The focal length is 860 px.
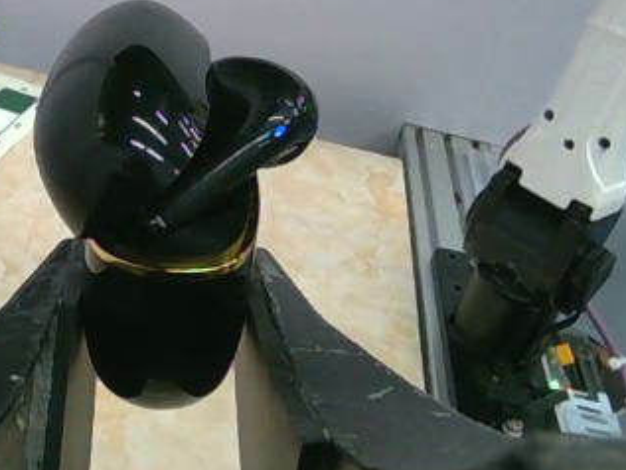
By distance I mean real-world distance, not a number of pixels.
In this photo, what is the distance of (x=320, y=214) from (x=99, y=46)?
626 millimetres

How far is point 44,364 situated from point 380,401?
0.117ft

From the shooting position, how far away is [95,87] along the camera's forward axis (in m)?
0.122

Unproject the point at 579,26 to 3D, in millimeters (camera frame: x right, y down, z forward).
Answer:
(246, -197, 839)

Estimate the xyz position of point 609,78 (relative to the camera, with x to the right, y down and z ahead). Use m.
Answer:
(0.167, -0.092, 0.520)

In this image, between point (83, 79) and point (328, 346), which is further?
point (83, 79)

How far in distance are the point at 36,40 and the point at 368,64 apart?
13.58 inches

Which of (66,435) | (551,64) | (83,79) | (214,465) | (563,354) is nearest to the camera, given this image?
(66,435)

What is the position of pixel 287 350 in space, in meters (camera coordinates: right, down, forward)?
(-0.003, 0.013, 0.098)

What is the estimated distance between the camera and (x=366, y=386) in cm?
8.9

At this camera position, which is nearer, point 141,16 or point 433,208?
point 141,16

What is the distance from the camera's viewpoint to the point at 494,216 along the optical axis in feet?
1.896

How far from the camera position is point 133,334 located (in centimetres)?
12.8

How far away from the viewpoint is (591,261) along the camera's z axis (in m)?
0.570

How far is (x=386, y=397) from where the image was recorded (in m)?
0.086

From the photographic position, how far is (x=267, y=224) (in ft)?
2.363

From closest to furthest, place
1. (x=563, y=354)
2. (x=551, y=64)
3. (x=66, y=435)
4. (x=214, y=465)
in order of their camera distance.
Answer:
(x=66, y=435), (x=214, y=465), (x=563, y=354), (x=551, y=64)

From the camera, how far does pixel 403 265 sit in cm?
72.8

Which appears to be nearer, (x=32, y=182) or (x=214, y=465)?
(x=214, y=465)

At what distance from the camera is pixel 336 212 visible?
2.499 ft

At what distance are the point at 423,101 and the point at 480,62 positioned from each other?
0.221 ft

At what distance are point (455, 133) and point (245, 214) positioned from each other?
80.4 centimetres

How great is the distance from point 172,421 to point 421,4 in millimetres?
487
